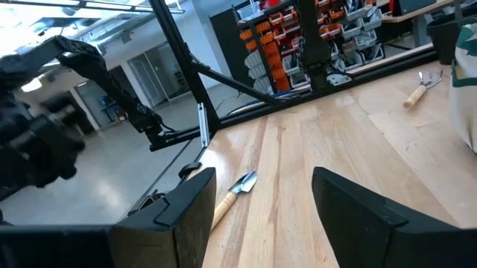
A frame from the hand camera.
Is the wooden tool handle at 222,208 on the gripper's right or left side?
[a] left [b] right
[a] left
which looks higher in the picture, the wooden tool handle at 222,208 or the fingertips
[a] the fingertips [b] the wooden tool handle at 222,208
[a] the fingertips
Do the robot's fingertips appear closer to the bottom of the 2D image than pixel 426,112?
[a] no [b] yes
[b] yes
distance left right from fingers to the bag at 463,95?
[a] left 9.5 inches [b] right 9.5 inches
[b] right 9.5 inches
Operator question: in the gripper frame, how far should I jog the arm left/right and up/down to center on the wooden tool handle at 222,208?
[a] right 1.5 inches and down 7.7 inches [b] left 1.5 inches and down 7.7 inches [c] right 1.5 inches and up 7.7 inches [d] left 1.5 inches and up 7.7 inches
[b] left 1.5 inches and down 7.7 inches
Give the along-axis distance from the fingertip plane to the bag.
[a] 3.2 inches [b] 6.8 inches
[b] 6.8 inches
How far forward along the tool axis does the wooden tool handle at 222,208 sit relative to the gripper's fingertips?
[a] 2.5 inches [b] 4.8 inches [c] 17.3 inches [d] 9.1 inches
[d] 9.1 inches
